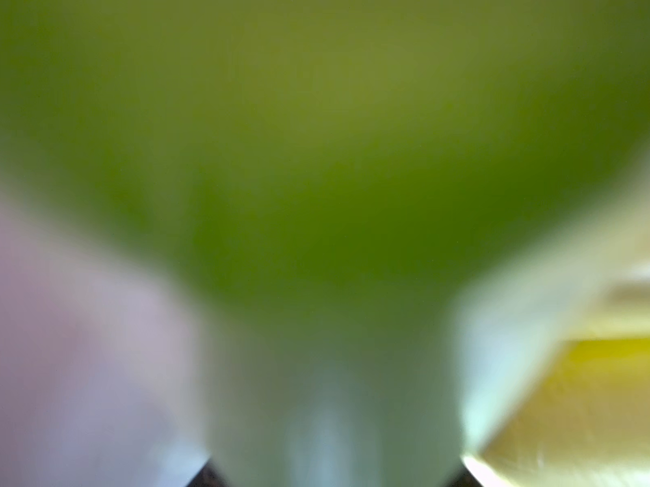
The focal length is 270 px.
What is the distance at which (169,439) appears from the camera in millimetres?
89

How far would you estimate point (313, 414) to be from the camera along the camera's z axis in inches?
3.42

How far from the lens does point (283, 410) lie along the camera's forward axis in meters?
0.090

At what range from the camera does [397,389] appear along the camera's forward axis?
8.4 centimetres
